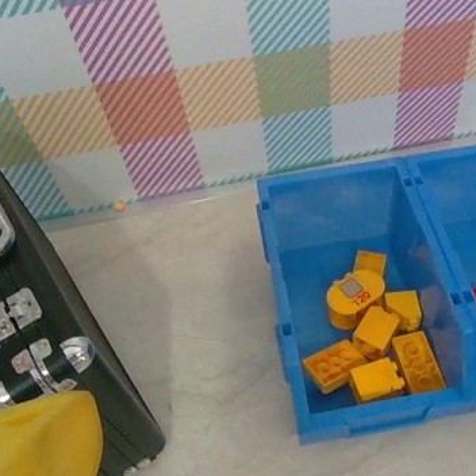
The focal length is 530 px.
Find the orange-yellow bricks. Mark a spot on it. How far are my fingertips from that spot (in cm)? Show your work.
Where the fingertips would meet: at (302, 418), depth ~ 9.3 cm
Orange-yellow bricks: at (373, 337), depth ~ 50.4 cm
Forward = object depth - fingertip depth = 50.4 - 9.3 = 41.1 cm
Right of the fingertips ~ 7.1 cm
Down from the fingertips ~ 7.8 cm
Distance = sqrt(forward**2 + right**2 + down**2) = sqrt(41.1**2 + 7.1**2 + 7.8**2) = 42.4 cm
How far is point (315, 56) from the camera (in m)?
0.603
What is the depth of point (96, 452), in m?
0.092
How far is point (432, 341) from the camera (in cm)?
50.4
